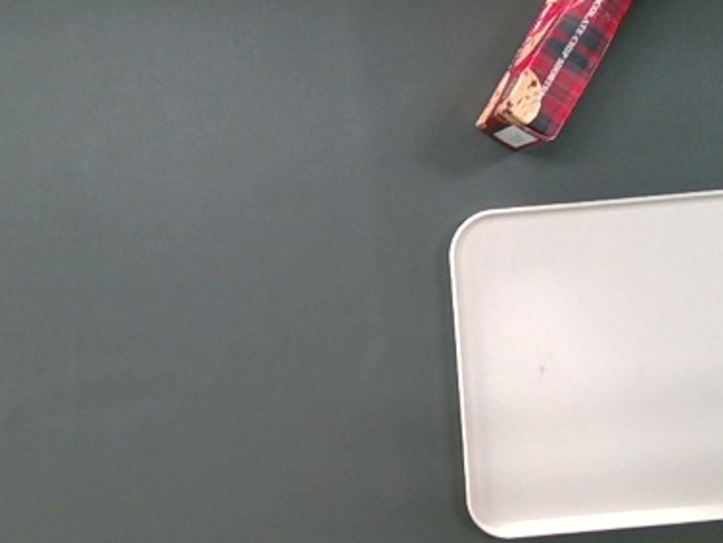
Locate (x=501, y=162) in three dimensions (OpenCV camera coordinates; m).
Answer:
(0.107, -0.082, 0.581)

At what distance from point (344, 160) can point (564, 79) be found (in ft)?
0.563

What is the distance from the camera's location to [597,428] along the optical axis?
58.8cm

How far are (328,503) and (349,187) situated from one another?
0.254m

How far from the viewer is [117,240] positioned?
581 millimetres

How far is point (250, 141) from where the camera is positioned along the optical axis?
22.77 inches

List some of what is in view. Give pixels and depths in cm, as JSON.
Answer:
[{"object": "carton", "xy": [587, 23], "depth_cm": 49.1}, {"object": "tray", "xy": [697, 355], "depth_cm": 58.7}]

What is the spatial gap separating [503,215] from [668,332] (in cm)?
16.1

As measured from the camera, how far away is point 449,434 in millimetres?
590

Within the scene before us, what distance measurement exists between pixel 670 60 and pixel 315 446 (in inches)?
15.80

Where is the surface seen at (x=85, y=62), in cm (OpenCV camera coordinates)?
(-20.9, -15.7, 57.5)

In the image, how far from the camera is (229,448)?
58.9 centimetres

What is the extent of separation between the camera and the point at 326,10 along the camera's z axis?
57.5 centimetres

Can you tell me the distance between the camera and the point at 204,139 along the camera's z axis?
1.896 feet

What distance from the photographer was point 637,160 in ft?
1.907
